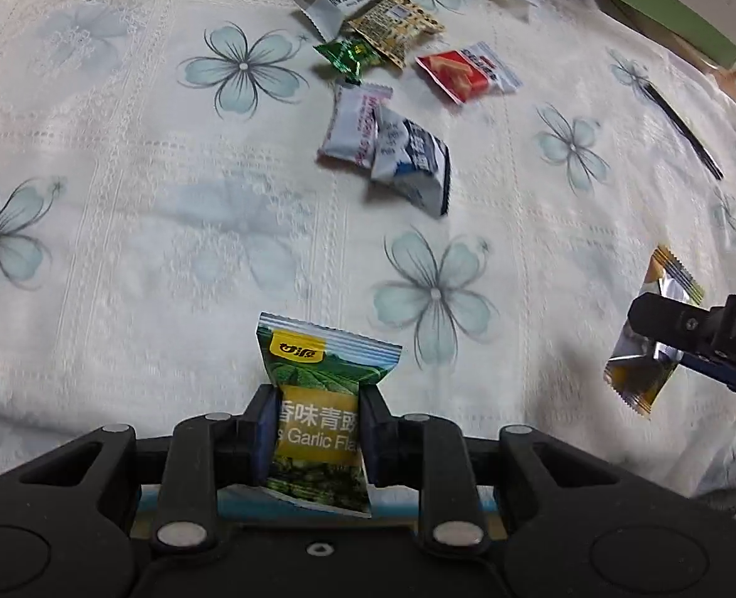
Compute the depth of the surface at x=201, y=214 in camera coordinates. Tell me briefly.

Estimated at 9.3 in.

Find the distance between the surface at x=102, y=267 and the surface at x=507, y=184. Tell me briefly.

Roughly 10.1 in in a straight line.

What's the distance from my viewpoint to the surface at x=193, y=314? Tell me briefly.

Estimated at 8.8 in.

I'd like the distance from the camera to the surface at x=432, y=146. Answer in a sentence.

The depth is 10.2 in.

